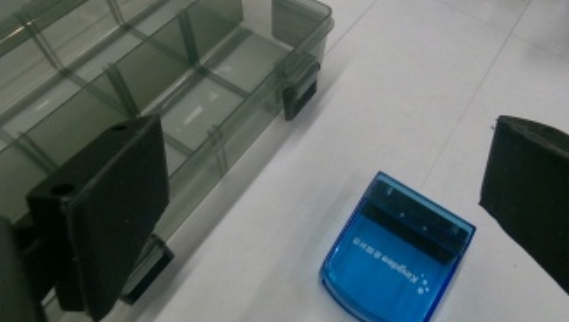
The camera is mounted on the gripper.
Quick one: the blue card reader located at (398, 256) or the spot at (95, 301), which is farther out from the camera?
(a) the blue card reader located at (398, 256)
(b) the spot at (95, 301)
a
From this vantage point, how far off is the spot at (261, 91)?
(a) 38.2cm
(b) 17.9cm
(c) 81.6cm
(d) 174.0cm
b
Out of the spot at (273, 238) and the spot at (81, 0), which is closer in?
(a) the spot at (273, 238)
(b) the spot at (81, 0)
a
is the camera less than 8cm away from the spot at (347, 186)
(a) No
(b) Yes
a
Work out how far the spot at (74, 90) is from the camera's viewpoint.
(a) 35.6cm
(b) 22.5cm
b
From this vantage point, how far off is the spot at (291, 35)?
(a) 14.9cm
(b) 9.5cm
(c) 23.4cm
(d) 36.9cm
c
